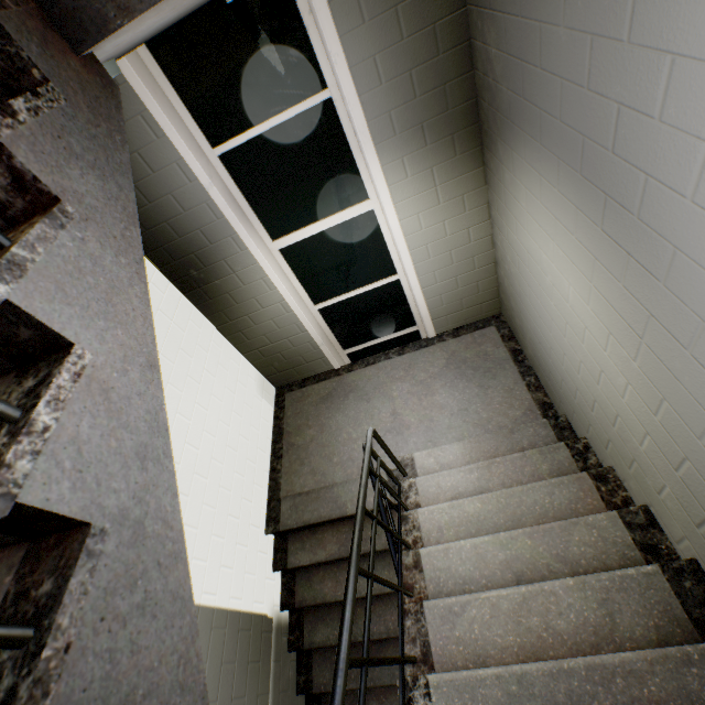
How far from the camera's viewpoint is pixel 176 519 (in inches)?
31.9

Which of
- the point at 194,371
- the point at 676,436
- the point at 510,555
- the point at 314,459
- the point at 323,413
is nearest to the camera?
the point at 676,436

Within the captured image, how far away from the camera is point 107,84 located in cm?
107

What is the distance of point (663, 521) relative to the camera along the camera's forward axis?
187cm

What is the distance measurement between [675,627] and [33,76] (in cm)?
301

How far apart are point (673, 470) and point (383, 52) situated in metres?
2.87

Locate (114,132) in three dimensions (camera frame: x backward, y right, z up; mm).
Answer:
(-1032, -698, 644)

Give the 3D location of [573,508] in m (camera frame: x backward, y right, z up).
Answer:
(-2.27, 1.42, -1.00)

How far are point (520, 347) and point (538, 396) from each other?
60 centimetres

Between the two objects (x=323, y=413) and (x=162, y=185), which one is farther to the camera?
(x=323, y=413)

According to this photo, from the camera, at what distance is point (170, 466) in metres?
0.84

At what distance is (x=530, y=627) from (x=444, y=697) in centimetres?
53

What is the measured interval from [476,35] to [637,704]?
11.2ft

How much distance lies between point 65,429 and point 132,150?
107 inches

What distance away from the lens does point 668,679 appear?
4.54ft

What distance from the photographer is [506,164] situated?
7.84ft

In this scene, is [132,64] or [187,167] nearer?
[132,64]

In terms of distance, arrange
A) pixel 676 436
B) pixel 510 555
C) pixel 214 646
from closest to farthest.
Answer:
pixel 676 436, pixel 510 555, pixel 214 646

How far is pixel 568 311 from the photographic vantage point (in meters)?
2.17

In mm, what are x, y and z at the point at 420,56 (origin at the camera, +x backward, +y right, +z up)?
(-2314, 445, 1942)

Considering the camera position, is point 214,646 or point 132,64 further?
point 214,646

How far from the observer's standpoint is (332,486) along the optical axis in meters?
3.57

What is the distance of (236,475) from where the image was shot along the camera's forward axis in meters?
3.42
